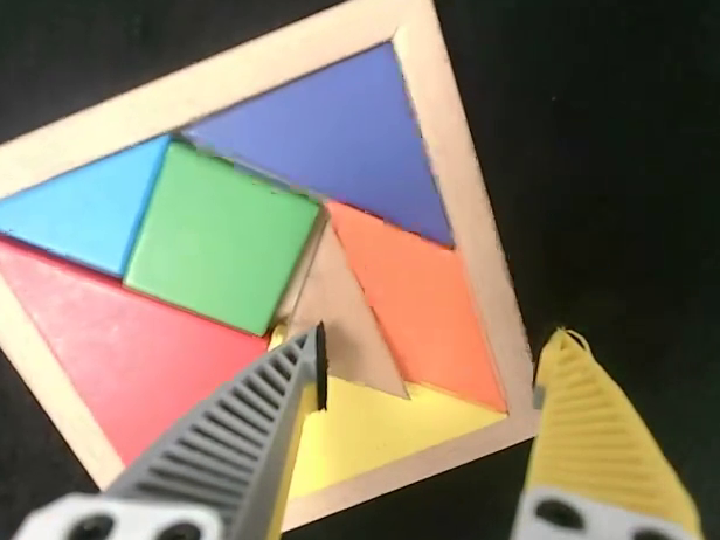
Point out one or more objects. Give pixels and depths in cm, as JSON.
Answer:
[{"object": "wooden tray", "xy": [454, 164], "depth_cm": 12.8}]

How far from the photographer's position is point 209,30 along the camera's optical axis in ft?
0.393

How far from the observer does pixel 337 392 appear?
5.67 inches

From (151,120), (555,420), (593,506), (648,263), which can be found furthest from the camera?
(648,263)

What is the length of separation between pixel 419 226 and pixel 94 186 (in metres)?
0.076

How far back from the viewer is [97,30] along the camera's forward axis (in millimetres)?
118

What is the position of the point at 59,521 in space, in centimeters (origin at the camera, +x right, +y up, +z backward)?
(-4.0, -3.3, -7.0)

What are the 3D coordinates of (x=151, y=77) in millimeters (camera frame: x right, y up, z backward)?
(-48, 44, -122)

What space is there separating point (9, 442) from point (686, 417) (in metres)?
0.197

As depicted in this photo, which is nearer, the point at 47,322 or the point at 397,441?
the point at 47,322

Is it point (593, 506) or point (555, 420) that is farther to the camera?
point (555, 420)

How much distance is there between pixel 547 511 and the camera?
0.074 m

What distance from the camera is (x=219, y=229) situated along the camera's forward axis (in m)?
0.125

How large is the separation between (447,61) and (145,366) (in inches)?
4.10

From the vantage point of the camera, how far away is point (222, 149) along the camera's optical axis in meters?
0.122

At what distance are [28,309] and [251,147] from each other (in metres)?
0.066

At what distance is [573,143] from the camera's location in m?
0.134

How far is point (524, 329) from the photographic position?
0.480 ft
